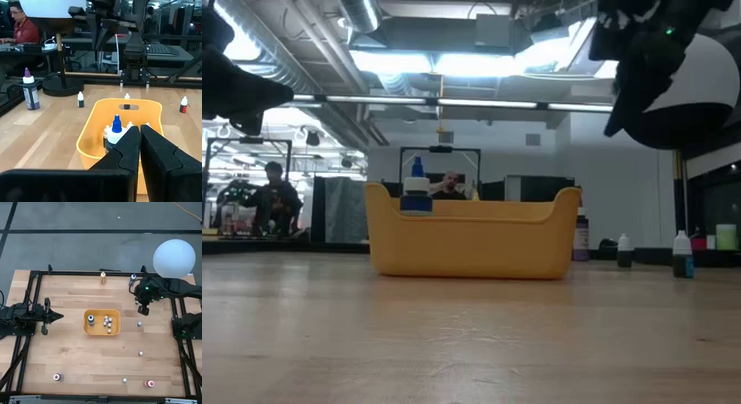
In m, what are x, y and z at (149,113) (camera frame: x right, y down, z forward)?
(0.112, 0.029, 0.408)

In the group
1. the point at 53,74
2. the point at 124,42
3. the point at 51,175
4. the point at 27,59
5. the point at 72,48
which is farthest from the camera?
the point at 27,59

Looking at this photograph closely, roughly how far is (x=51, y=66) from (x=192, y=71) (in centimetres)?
185.5

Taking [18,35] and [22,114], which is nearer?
[22,114]

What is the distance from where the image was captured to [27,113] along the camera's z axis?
0.543 meters

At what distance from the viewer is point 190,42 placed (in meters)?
3.054

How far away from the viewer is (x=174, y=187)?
0.171 feet

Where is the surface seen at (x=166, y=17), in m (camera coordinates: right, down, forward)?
(1.096, -1.409, 2.935)

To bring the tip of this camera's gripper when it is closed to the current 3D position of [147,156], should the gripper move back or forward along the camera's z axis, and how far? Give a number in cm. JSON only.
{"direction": "back", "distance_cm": 2.7}

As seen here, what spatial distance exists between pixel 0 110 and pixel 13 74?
93.99 inches

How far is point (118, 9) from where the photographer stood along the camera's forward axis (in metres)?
0.451

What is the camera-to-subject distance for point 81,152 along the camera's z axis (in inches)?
9.76

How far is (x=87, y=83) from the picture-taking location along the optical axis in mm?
788

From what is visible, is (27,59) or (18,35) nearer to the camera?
(27,59)

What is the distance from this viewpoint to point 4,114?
538 millimetres

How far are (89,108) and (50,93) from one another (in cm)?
17.9

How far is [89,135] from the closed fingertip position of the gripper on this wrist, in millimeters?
221

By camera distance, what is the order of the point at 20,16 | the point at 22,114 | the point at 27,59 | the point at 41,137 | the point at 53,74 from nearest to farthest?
the point at 41,137 < the point at 22,114 < the point at 53,74 < the point at 27,59 < the point at 20,16

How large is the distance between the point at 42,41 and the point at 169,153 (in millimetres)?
2787

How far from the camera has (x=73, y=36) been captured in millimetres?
1122

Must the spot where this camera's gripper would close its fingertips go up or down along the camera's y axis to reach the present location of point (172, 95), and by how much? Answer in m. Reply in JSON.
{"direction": "up", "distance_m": 0.043}

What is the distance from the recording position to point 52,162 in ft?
1.147

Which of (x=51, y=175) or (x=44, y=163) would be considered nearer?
(x=51, y=175)

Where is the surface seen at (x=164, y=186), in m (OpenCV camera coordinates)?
(0.022, 0.030, 0.060)

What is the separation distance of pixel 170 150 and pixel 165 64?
1.043 meters

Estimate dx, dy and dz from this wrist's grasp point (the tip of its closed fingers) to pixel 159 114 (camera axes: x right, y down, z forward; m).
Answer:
(0.104, 0.009, 0.280)

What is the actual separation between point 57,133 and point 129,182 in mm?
424
